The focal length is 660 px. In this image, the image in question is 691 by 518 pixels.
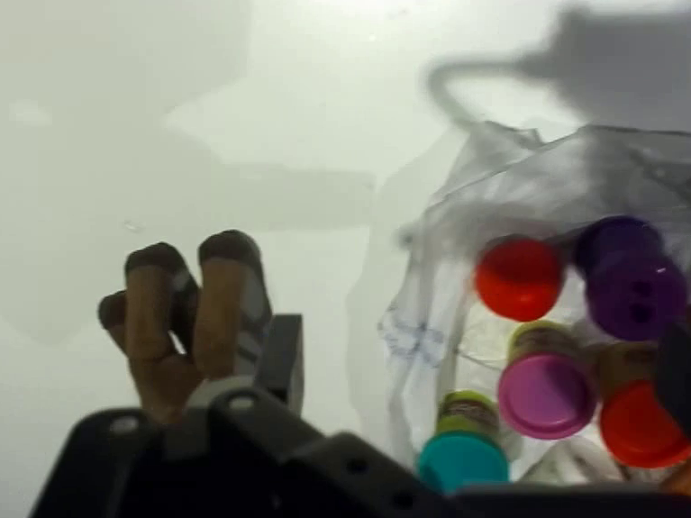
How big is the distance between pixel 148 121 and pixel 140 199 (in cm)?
5.0

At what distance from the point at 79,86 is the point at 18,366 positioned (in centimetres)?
22.2

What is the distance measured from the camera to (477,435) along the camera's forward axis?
36.5 centimetres

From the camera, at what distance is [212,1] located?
35.3 cm

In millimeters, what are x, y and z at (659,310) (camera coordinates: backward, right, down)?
(-305, 146, 24)

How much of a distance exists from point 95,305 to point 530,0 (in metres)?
0.331

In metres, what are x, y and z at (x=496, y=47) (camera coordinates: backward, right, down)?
(-0.331, 0.077, -0.107)

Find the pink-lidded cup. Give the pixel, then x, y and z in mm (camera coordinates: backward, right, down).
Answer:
(546, 382), at (-335, 102, 63)

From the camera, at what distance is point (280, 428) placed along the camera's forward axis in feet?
0.357

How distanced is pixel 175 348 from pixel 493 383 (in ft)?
0.621

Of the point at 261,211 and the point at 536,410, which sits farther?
the point at 261,211

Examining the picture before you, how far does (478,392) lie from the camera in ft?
1.327

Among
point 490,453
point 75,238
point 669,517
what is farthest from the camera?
point 75,238

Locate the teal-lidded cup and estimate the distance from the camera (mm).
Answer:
(464, 446), 367 mm

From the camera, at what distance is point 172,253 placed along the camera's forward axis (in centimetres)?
41.1

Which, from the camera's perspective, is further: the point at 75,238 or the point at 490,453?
the point at 75,238

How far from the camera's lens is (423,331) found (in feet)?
1.168

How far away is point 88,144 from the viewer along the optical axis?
0.403 m

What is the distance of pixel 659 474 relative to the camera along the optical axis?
37.1 cm
